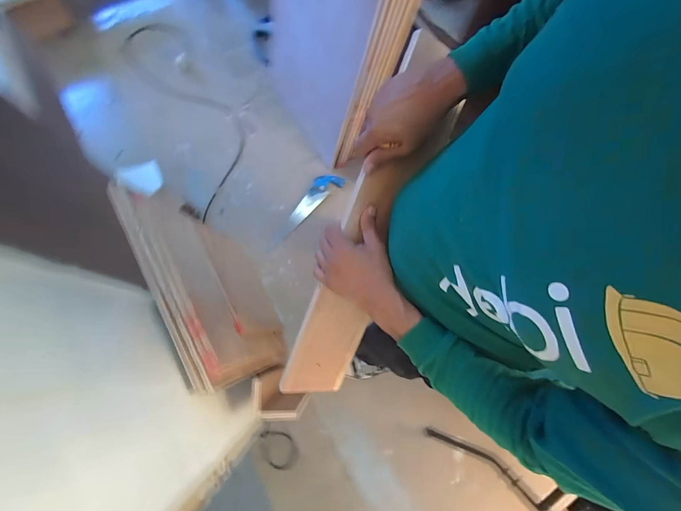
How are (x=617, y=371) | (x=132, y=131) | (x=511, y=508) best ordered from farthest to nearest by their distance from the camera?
(x=132, y=131) > (x=511, y=508) > (x=617, y=371)

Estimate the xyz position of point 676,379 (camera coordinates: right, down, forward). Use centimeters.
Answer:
(18.3, 6.7, 17.3)

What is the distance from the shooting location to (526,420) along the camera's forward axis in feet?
1.119

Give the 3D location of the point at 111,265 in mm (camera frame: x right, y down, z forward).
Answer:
(-544, 23, 741)

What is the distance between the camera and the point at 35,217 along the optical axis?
2.126 feet

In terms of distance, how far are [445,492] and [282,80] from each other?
200.6 centimetres

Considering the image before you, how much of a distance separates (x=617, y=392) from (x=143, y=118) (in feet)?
5.707

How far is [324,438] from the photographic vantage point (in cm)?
124.3

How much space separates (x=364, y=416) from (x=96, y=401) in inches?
39.19

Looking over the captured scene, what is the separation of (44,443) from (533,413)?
0.587 meters

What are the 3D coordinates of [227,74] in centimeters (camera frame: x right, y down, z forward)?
(-58.7, -93.3, 160.5)

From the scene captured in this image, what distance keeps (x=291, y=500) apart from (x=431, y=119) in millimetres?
1358

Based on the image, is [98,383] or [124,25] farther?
[124,25]

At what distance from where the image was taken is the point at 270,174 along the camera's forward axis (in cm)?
152.0

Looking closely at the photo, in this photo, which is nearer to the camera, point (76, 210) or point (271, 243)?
point (76, 210)

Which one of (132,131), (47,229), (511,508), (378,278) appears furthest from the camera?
(132,131)

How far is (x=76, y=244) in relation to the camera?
0.698 metres

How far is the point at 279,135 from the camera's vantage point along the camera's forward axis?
1.585m

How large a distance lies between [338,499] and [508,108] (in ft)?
4.627

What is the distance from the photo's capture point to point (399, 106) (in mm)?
397

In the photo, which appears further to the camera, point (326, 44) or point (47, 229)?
point (326, 44)

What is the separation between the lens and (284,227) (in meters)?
1.448

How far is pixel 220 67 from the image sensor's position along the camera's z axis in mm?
1601
